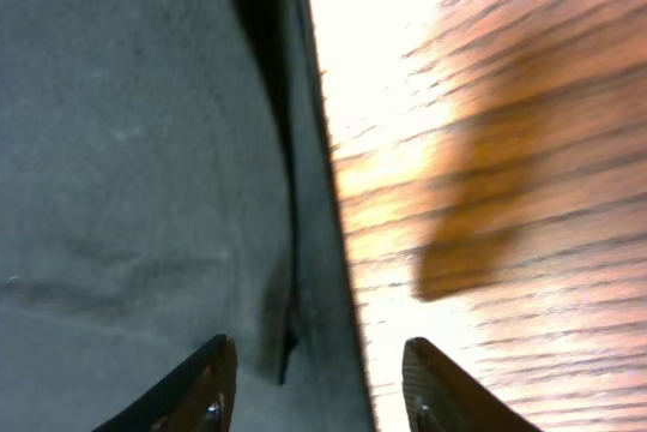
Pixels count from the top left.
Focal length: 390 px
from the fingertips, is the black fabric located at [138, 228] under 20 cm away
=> Yes
